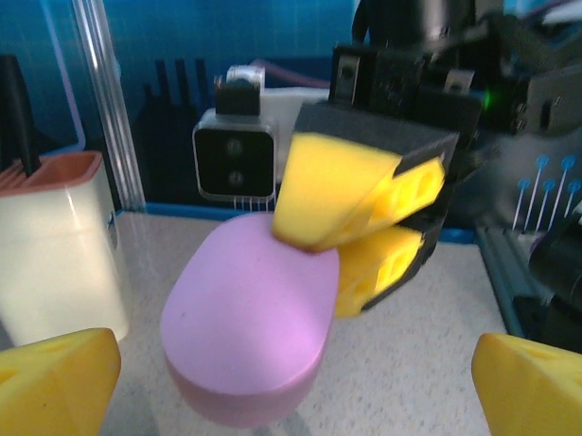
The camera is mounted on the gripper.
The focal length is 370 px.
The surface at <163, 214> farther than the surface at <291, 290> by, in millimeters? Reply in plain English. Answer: It's 734 mm deeper.
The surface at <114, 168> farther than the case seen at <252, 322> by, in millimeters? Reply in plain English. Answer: It's 721 mm deeper.
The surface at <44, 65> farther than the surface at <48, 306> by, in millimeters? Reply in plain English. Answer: It's 251 mm deeper.
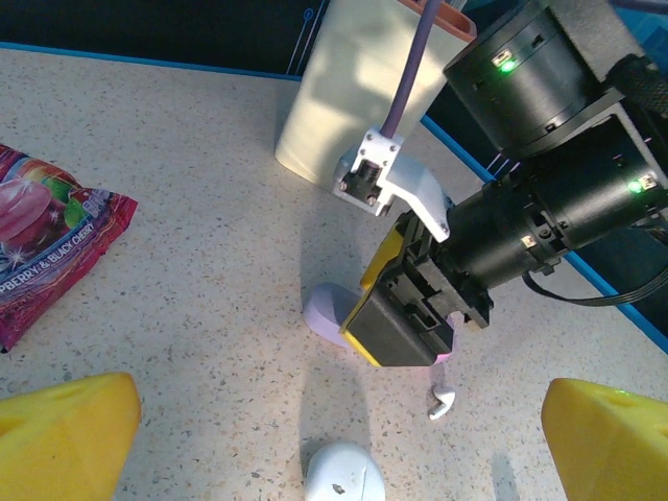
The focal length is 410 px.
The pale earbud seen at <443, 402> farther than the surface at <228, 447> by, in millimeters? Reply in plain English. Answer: It's 90 mm deeper.
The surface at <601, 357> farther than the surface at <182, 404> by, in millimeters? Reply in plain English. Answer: It's 238 mm deeper.
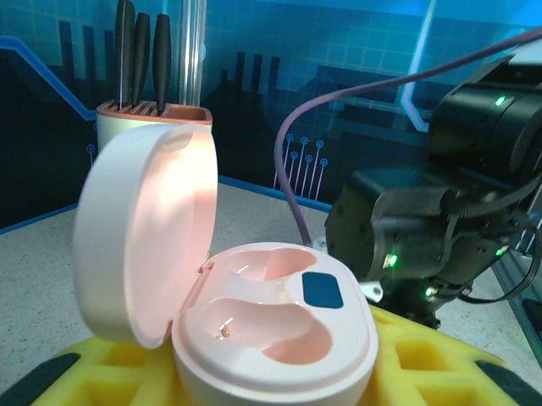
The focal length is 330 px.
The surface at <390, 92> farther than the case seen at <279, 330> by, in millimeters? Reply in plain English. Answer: It's 611 mm deeper.
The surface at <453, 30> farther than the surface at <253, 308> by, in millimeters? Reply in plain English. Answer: It's 540 mm deeper.
